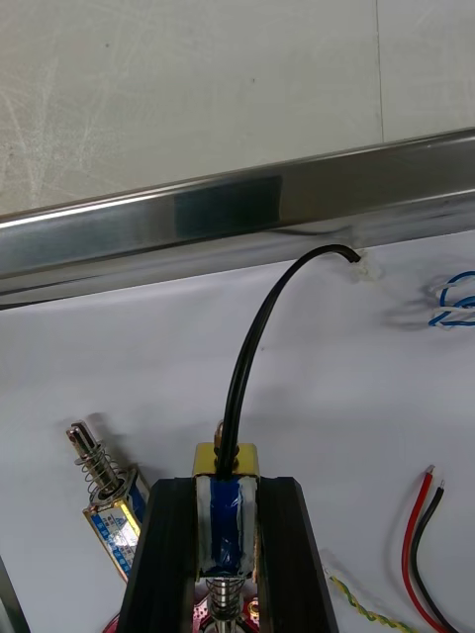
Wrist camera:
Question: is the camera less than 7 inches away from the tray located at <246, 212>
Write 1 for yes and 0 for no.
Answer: 1

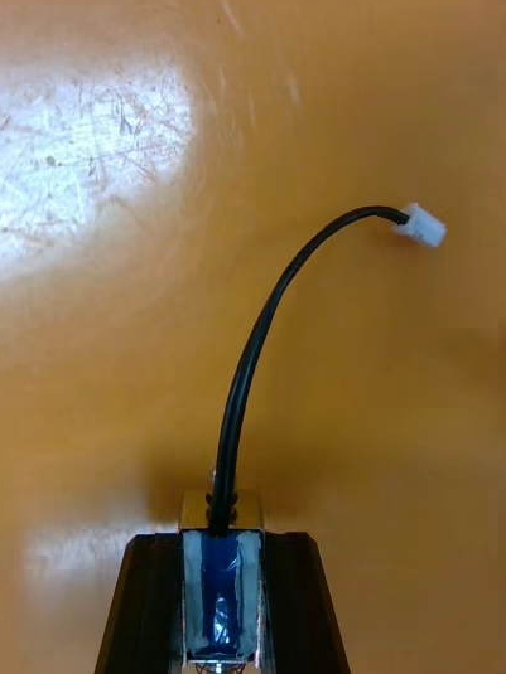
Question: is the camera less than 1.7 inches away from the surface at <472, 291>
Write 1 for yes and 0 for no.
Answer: 0

